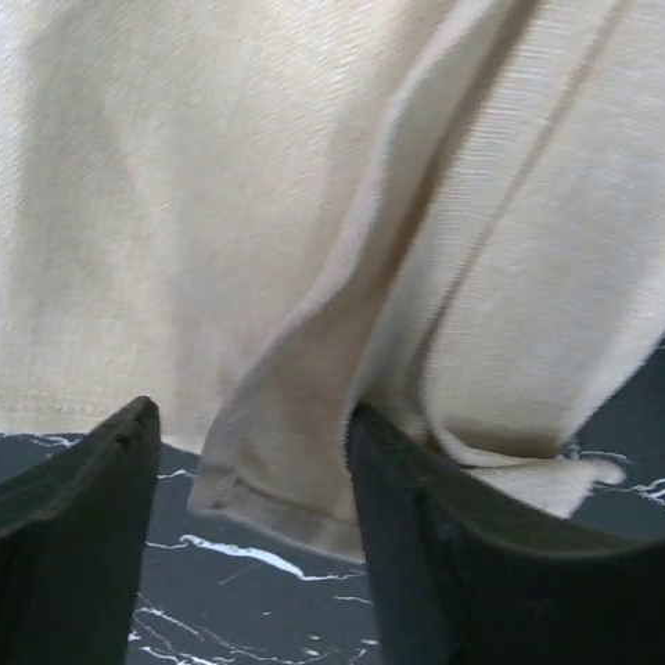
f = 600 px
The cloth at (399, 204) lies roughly 60 millimetres from the fingertips.
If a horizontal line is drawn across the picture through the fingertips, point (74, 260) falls above it.
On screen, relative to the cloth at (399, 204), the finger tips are lower.
